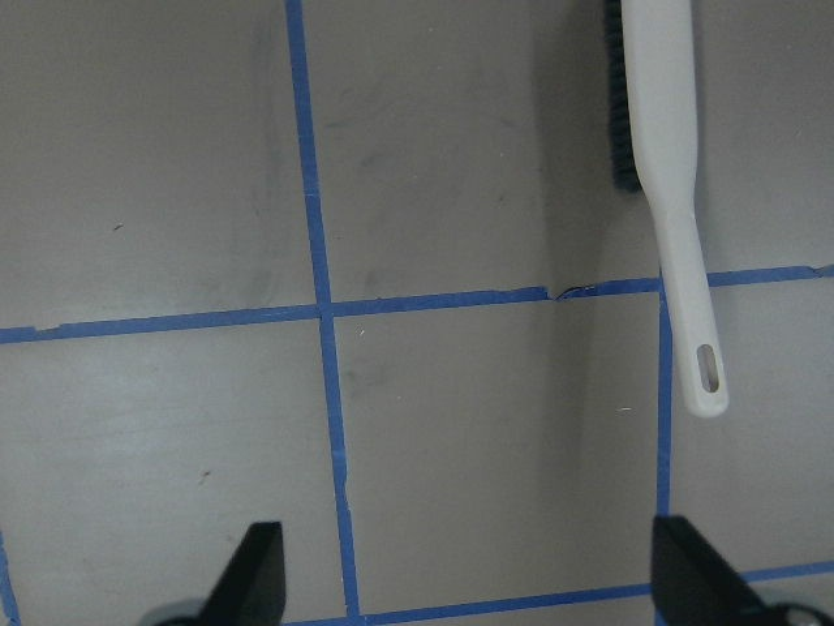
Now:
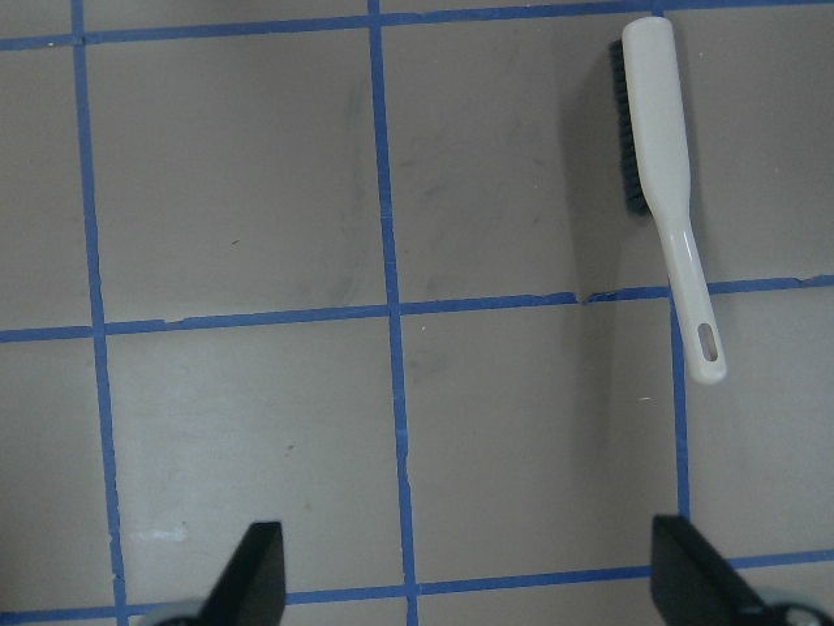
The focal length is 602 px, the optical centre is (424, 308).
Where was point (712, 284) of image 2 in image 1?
[711, 277]
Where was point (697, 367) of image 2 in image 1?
[694, 396]
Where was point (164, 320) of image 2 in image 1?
[34, 327]
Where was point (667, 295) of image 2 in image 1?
[658, 289]
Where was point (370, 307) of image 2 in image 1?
[295, 307]
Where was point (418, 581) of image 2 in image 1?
[363, 612]
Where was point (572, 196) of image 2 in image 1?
[547, 167]
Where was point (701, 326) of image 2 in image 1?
[701, 348]
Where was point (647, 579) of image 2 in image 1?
[621, 598]
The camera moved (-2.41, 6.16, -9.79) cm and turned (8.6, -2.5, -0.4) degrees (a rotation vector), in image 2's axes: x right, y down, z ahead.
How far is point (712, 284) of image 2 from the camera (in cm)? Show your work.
Match in image 1: (711, 277)
Lens distortion: small
Corrected for the turn = (711, 277) rotated by (-8.6, 2.5, 0.4) degrees = (745, 370)
Parallax in y = 370 - 284 = 86 px
Pixels from centre = 370 - 308 = 62 px
Depth = (focal length * move down - pixels from centre * move ahead) / parallax = (602 * 6.16 - 62 * (-9.79)) / 86 = (3708.32 - (-606.98)) / 86 = 4315.3 / 86 = 50.2 cm
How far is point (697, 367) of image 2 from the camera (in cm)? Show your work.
Match in image 1: (694, 396)
Lens distortion: small
Corrected for the turn = (694, 396) rotated by (-8.6, 2.5, 0.4) degrees = (735, 496)
Parallax in y = 496 - 367 = 129 px
Pixels from centre = 496 - 308 = 188 px
Depth = (focal length * move down - pixels from centre * move ahead) / parallax = (602 * 6.16 - 188 * (-9.79)) / 129 = (3708.32 - (-1840.52)) / 129 = 5548.84 / 129 = 43.0 cm
